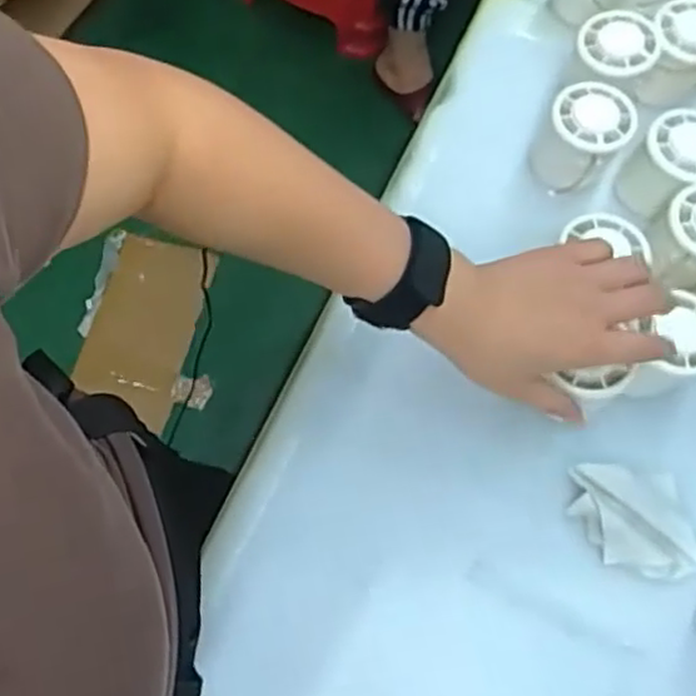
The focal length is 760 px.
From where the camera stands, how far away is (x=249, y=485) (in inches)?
19.08

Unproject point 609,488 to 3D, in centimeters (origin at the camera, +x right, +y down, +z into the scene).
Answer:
(15.7, 8.7, 49.9)

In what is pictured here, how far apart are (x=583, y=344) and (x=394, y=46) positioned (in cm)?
117.7

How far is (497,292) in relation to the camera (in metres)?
0.42

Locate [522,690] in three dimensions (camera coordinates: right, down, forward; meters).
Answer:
(0.097, 0.198, 0.460)

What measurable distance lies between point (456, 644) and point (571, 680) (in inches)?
2.61

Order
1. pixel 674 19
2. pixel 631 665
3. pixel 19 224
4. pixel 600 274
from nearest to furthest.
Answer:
pixel 19 224 → pixel 600 274 → pixel 631 665 → pixel 674 19

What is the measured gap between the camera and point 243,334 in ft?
4.62

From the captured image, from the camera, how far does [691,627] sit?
0.48 meters

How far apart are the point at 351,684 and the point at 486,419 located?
0.602ft

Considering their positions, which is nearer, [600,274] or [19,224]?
[19,224]

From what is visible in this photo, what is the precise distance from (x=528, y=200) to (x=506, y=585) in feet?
0.90

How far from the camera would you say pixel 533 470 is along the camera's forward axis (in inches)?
19.71

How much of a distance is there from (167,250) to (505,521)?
1.00m

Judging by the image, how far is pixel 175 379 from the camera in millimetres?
1265

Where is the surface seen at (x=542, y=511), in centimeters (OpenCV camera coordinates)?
(11.6, 10.1, 49.4)

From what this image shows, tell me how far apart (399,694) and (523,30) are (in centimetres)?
51.4

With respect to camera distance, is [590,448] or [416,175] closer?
[590,448]

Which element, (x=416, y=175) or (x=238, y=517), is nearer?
(x=238, y=517)

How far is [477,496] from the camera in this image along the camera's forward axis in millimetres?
497

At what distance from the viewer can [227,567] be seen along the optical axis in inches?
18.43

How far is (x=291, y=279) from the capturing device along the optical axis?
4.618 feet

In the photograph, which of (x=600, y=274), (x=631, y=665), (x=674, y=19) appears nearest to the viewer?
(x=600, y=274)
